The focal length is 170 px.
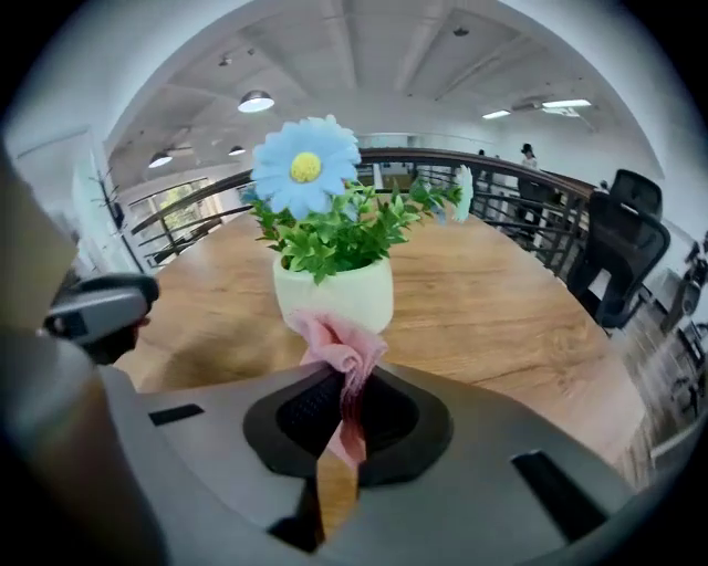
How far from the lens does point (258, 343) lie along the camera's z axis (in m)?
0.16

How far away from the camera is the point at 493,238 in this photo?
0.33 metres

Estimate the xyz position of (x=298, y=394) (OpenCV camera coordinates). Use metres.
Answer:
(-0.024, 0.049, 0.062)

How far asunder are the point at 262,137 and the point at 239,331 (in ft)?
21.10

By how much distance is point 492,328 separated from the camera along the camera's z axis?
0.15m

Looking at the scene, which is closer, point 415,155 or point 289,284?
point 289,284

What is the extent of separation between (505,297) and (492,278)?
45 millimetres

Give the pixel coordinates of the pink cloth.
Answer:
(337, 342)

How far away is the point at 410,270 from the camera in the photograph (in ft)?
0.82

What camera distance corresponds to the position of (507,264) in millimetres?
244

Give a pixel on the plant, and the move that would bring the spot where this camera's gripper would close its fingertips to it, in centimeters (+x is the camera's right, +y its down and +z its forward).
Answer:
(333,295), offset (-1.1, -3.9, 3.2)

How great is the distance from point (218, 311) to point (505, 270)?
0.46 m

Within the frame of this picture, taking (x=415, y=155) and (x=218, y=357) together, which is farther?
(x=415, y=155)

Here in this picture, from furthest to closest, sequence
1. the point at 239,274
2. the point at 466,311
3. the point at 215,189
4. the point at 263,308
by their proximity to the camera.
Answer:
1. the point at 215,189
2. the point at 239,274
3. the point at 263,308
4. the point at 466,311

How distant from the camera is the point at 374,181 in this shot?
5092 mm

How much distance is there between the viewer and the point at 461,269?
0.798 feet

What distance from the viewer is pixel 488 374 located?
0.12m

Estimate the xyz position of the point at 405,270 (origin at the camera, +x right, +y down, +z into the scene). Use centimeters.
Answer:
(7.7, -1.4, 25.1)

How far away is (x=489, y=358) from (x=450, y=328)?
5.0 centimetres
